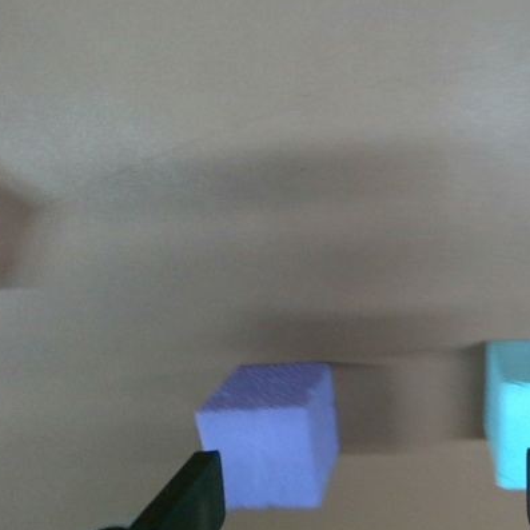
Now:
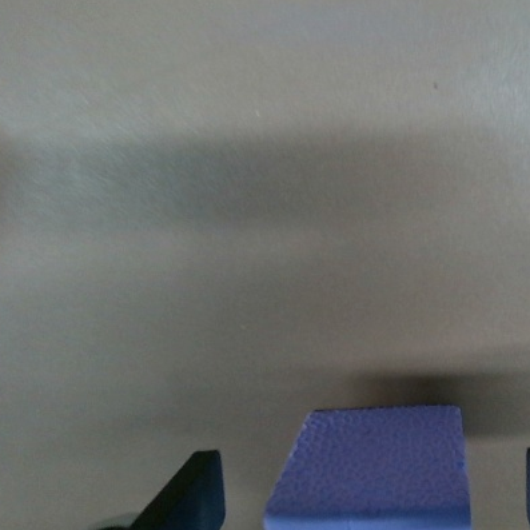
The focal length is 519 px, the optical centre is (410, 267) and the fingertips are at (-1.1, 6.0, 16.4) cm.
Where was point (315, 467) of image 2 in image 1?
[229, 389]
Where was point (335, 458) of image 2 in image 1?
[242, 385]
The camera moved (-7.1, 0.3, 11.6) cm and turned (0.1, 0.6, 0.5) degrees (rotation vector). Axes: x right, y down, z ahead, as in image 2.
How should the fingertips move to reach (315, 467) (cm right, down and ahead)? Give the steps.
Match in image 1: (229, 389)
Lens distortion: small
Without the rotation = (229, 389) rotated by (-0.1, -0.6, -0.5) degrees = (224, 392)
Parallax in x = 224 − 315 = -91 px
Pixels from centre = 224 − 410 = -186 px
Depth = (focal length × move right − pixels from centre × move ahead) / parallax = (519 × (-7.1) − (-186) × 11.6) / (-91) = (-3684.9 − (-2157.6)) / (-91) = -1527.3 / (-91) = 16.8 cm
Right of the camera = (x − centre x) × depth / focal length = (315 − 410) × 16.8 / 519 = -3.1 cm
Down from the camera = (y − centre y) × depth / focal length = (467 − 267) × 16.8 / 519 = 6.5 cm
Offset = (right, down, depth) − fingertips = (-3.1, 6.5, 16.8) − (-1.1, 6.0, 16.4) = (-2.0, 0.5, 0.4) cm
Is that point where the fingertips would close? yes
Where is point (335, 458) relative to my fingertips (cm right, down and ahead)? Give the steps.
Match in image 1: (242, 385)
Lens distortion: small
Without the rotation = (242, 385) rotated by (-0.1, -0.6, -0.5) degrees = (237, 388)
Parallax in x = 237 − 335 = -98 px
Pixels from centre = 237 − 410 = -173 px
Depth = (focal length × move right − pixels from centre × move ahead) / parallax = (519 × (-7.1) − (-173) × 11.6) / (-98) = (-3684.9 − (-2006.8)) / (-98) = -1678.1 / (-98) = 17.1 cm
Right of the camera = (x − centre x) × depth / focal length = (335 − 410) × 17.1 / 519 = -2.5 cm
Down from the camera = (y − centre y) × depth / focal length = (458 − 267) × 17.1 / 519 = 6.3 cm
Offset = (right, down, depth) − fingertips = (-2.5, 6.3, 17.1) − (-1.1, 6.0, 16.4) = (-1.4, 0.3, 0.7) cm
Is that point where the fingertips would close? maybe
